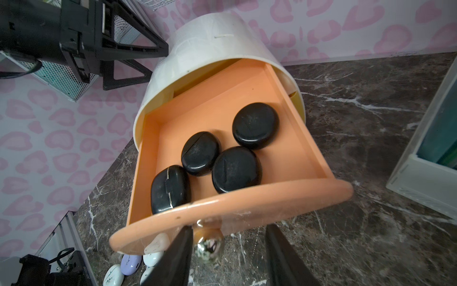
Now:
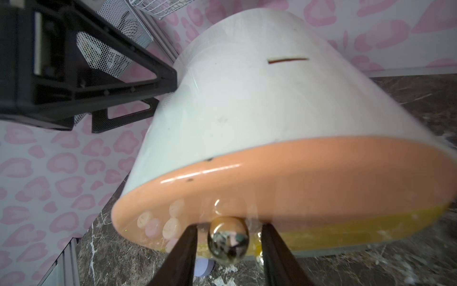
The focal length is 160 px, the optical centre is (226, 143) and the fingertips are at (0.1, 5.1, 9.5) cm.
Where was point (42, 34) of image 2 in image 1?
[105, 13]
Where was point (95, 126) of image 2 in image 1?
[106, 83]
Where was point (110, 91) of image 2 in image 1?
[133, 48]
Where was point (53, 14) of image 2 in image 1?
[109, 5]
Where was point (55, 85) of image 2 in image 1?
[109, 40]
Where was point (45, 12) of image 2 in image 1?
[106, 3]
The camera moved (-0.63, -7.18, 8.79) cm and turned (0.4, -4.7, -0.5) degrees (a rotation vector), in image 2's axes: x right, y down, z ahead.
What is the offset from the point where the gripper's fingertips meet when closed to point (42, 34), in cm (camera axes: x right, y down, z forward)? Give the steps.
In image 1: (105, 13)
Lens distortion: small
Corrected for the turn = (105, 13) rotated by (-0.4, 4.7, 0.5) degrees = (126, 21)
Shift in x = 126 - 42 = 84 px
Pixels from centre = 126 - 226 = -100 px
Depth = (focal length × move right - pixels from centre × move ahead) / shift = (160 × (-0.63) - (-100) × 8.79) / 84 = (-100.8 - (-879)) / 84 = 778.2 / 84 = 9.3 cm
Right of the camera ≈ -10.7 cm
Down from the camera ≈ -5.9 cm
From the fingertips = (right, down, depth) - fingertips = (-10.7, -5.9, 9.3) - (0.1, 5.1, 9.5) = (-10.8, -11.0, -0.2) cm
Between the fingers? no
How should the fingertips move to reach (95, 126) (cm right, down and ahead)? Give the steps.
In image 1: (106, 83)
Lens distortion: small, but non-square pixels can throw off triangulation
Estimated depth ≈ 18.2 cm
Right of the camera = (x - centre x) × depth / focal length = (95 - 226) × 18.2 / 160 = -14.9 cm
Down from the camera = (y - centre y) × depth / focal length = (126 - 143) × 18.2 / 160 = -1.9 cm
From the fingertips = (right, down, depth) - fingertips = (-14.9, -1.9, 18.2) - (0.1, 5.1, 9.5) = (-15.0, -7.0, 8.7) cm
Between the fingers? no
